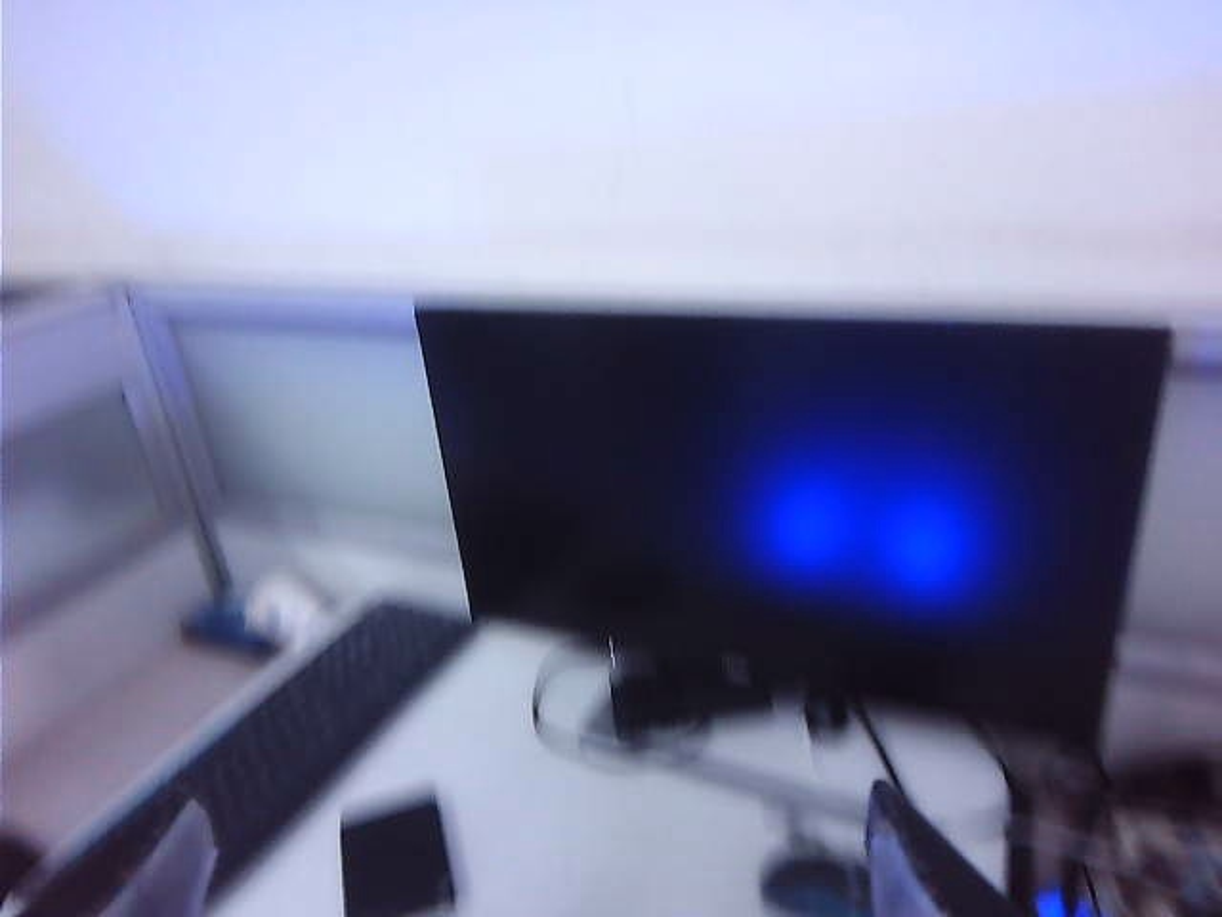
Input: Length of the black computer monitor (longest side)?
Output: 535 mm
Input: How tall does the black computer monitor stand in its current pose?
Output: 395 mm
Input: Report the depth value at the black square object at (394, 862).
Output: 692 mm
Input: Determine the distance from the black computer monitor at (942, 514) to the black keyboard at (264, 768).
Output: 613 mm
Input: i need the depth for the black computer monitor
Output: 598 mm
